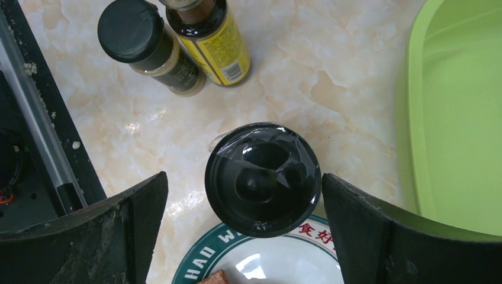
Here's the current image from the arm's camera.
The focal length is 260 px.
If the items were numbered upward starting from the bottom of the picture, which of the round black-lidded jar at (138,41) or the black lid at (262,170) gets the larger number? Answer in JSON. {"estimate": "the round black-lidded jar"}
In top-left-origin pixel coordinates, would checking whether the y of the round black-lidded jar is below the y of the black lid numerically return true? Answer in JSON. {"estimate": "yes"}
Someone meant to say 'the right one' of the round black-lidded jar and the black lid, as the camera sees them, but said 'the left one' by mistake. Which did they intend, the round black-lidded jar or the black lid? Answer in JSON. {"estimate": "the black lid"}
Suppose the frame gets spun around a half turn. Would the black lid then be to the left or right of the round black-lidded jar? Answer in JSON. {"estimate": "left"}
